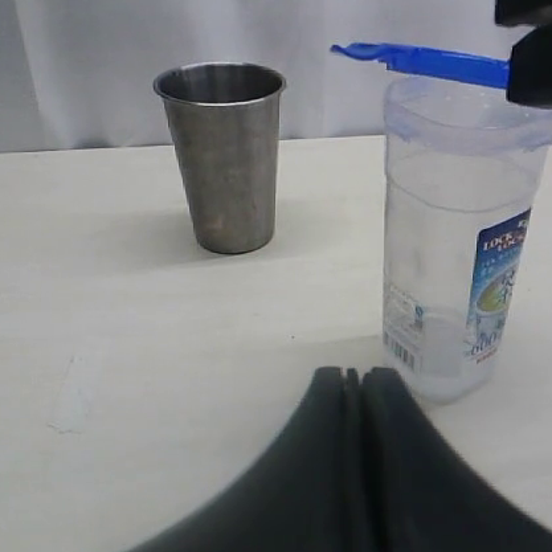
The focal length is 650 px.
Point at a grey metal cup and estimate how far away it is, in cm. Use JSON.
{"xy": [220, 106], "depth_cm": 41.5}
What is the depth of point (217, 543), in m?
0.061
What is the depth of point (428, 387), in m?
0.367
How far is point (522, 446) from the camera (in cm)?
34.6
